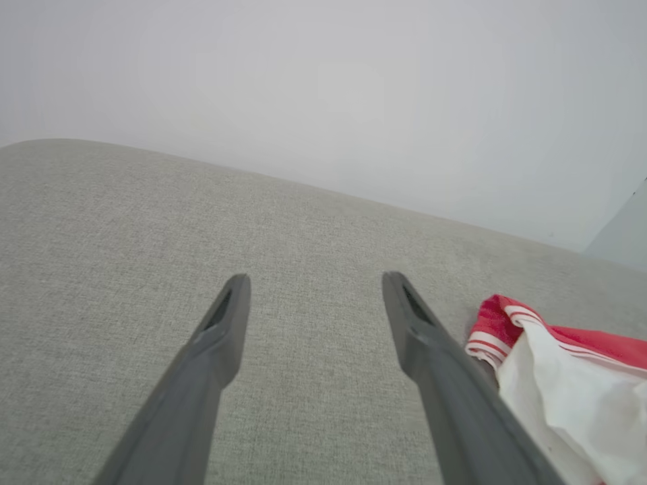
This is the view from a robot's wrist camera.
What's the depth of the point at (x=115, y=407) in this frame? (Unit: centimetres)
It's about 16.6 centimetres away.
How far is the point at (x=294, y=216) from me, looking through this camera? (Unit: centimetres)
35.0 centimetres or so.
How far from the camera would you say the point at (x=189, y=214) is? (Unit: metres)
0.310 metres from the camera.
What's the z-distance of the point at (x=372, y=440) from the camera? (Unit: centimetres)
The depth is 18.5 centimetres.
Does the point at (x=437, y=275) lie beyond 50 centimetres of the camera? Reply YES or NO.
NO
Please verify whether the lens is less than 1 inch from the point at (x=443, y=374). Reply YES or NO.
NO
